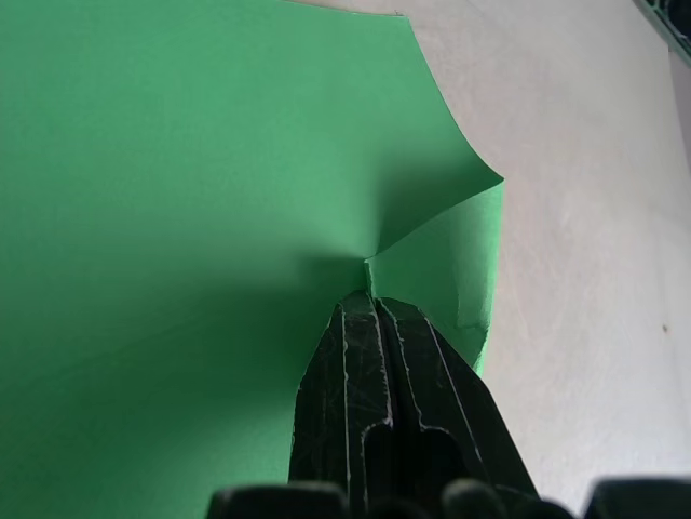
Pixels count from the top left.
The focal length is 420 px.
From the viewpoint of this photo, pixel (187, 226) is 8 cm away.
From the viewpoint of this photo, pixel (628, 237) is 20 cm away.
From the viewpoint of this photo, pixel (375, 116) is 12 cm away.
